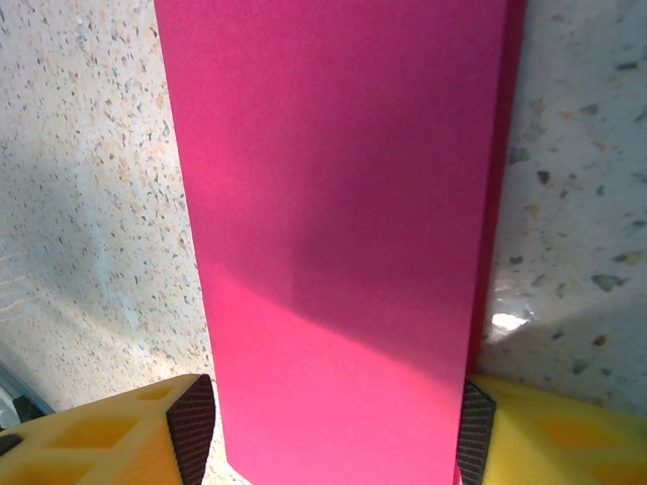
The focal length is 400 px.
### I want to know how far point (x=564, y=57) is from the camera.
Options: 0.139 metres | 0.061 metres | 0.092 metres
0.061 metres

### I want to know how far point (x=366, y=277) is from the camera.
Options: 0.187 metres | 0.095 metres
0.095 metres

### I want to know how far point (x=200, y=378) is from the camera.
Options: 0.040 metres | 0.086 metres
0.086 metres

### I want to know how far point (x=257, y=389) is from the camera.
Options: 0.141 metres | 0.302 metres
0.141 metres

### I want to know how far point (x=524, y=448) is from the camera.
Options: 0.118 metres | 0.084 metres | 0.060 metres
0.060 metres

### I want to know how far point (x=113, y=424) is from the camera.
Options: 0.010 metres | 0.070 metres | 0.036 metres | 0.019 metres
0.070 metres

